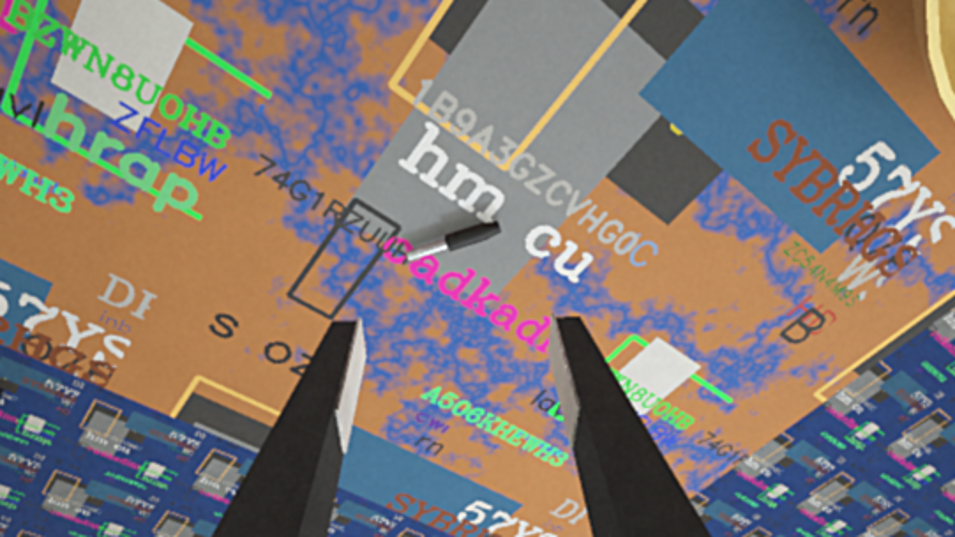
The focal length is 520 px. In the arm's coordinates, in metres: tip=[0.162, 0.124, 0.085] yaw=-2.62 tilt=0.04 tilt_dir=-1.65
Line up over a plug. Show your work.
Plug: pixel (458, 239)
Spot straight below the gripper: (449, 193)
Gap right in the picture ≈ 0.003 m
Gap up in the picture ≈ -0.017 m
Picture right, in the arm's axes = (cos(yaw), sin(yaw)) = (cos(-2.62), sin(-2.62)) = (-0.867, -0.498)
Picture up, in the arm's axes = (-sin(yaw), cos(yaw)) = (0.498, -0.867)
Move = gap right × picture right + gap up × picture up = 0.003 × (-0.867, -0.498) + (-0.017) × (0.498, -0.867) = (-0.011, 0.013) m
Target = tip + move = (0.162, 0.124) + (-0.011, 0.013) = (0.151, 0.137) m
Distance to move = √((-0.011)² + 0.013²) = 0.017 m
Lined up to begin with (within 0.02 m)? 0.017 < 0.02, so yes
